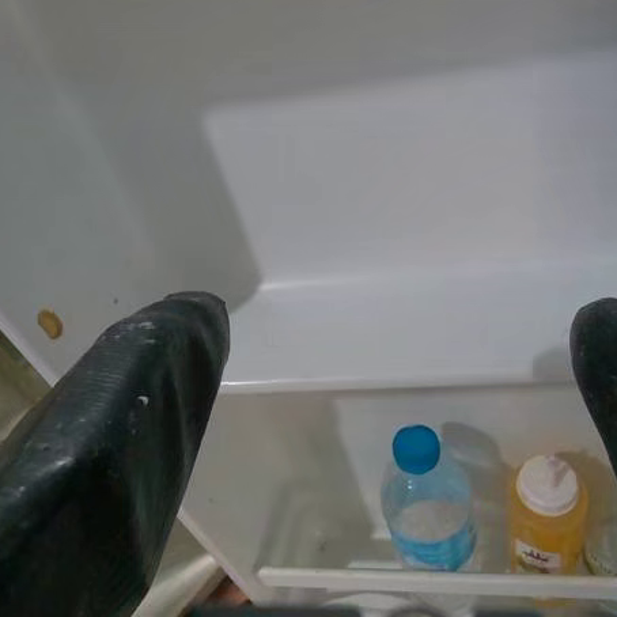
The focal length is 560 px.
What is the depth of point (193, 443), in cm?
8.5
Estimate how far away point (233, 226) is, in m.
0.26
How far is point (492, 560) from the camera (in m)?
0.41
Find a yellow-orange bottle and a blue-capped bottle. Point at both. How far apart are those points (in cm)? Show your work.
Yellow-orange bottle: at (547, 494), depth ≈ 37.3 cm
Blue-capped bottle: at (427, 488), depth ≈ 36.0 cm
Gap in the image plane ≈ 8.3 cm
Depth gap = 37.3 - 36.0 = 1.3 cm
Total distance = √(gap in the image plane² + depth gap²) = √(8.3² + 1.3²) = 8.4 cm
